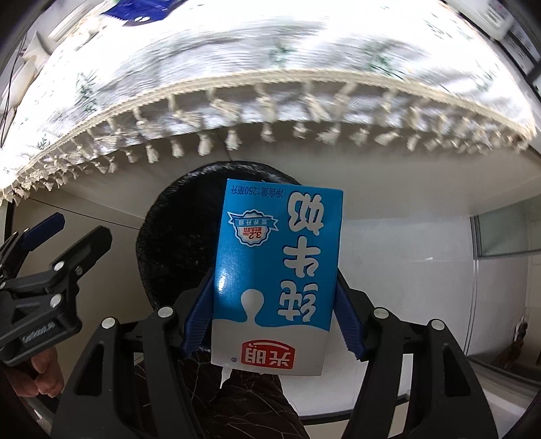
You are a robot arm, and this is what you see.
the milk carton how wide
[a] 6.2 cm
[b] 3.5 cm
Answer: a
depth of the milk carton
[a] 10.2 cm
[b] 2.6 cm
[c] 5.1 cm
Answer: a
